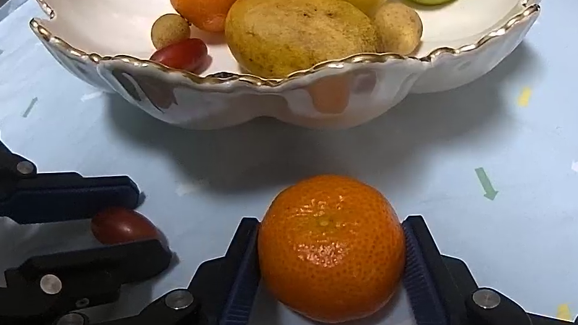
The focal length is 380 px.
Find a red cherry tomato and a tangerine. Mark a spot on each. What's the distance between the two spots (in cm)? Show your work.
Red cherry tomato: at (114, 226), depth ≈ 12.0 cm
Tangerine: at (330, 243), depth ≈ 9.6 cm
Offset across the image ≈ 7.9 cm
Depth offset = 12.0 - 9.6 = 2.4 cm
Distance = √(offset across the image² + depth offset²) = √(7.9² + 2.4²) = 8.3 cm
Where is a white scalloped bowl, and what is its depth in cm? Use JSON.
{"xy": [103, 6], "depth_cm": 18.9}
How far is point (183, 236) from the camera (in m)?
0.132
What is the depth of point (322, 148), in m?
0.158
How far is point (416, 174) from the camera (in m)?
0.149
